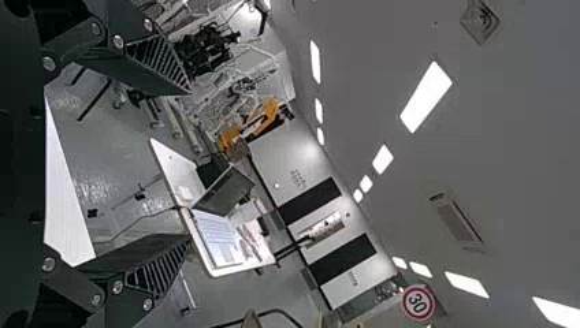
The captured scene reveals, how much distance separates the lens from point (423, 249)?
5.918 m

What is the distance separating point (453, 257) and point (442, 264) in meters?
0.719

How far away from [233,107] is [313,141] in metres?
4.055

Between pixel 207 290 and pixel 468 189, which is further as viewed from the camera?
pixel 468 189

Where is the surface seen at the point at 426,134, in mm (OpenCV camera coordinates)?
(1570, -335, 3538)

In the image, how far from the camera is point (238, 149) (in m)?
4.734

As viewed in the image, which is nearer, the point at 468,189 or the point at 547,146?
the point at 547,146

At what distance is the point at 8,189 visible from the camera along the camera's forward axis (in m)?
0.076

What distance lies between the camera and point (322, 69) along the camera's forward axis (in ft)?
18.898

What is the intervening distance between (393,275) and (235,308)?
724.7 centimetres

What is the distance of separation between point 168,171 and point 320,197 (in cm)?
785.3

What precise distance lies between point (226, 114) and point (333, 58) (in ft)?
6.975

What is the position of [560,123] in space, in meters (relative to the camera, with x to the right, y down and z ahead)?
(1.687, -0.248, 1.872)

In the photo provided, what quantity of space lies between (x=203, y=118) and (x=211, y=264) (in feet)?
15.776

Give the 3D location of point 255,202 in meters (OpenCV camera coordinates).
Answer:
(-0.208, 0.214, 1.572)

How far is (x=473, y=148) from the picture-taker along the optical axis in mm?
2812

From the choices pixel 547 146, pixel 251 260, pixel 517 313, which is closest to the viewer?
pixel 251 260

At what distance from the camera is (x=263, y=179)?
8637 millimetres

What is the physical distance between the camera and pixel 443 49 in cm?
248.5

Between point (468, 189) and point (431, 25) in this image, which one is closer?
point (431, 25)

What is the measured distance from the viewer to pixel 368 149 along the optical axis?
578.4 centimetres

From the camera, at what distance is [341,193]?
8912 mm

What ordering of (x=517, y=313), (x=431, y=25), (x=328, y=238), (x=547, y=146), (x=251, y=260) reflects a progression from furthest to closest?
1. (x=328, y=238)
2. (x=517, y=313)
3. (x=431, y=25)
4. (x=547, y=146)
5. (x=251, y=260)
